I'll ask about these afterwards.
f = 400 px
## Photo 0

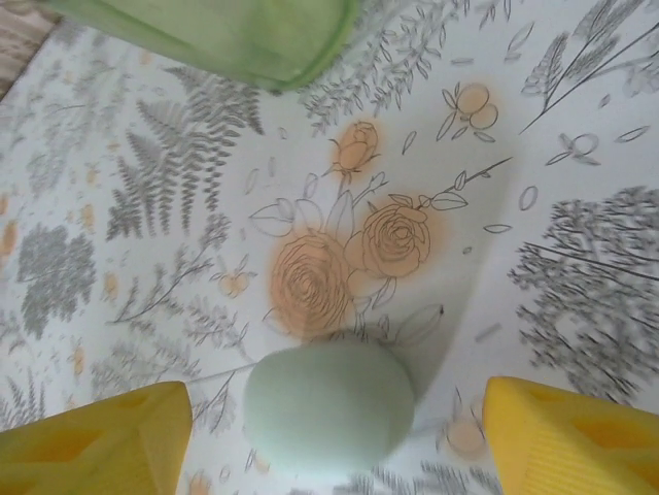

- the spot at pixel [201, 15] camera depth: 0.116 m
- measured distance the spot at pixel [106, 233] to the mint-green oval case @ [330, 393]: 0.204 m
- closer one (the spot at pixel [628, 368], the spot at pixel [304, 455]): the spot at pixel [628, 368]
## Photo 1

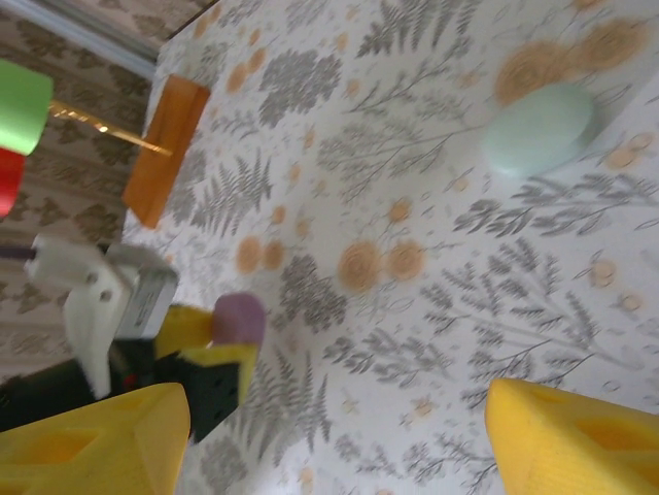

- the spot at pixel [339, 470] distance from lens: 0.291 m
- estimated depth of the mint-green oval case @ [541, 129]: 0.215 m
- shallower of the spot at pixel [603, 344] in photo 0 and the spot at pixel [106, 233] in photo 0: the spot at pixel [603, 344] in photo 0
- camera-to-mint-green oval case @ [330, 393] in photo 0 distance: 0.122 m
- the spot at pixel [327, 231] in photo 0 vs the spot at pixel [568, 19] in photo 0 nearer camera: the spot at pixel [568, 19] in photo 0
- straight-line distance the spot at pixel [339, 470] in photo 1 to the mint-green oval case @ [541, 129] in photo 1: 0.262 m
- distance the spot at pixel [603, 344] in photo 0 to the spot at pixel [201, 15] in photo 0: 0.145 m
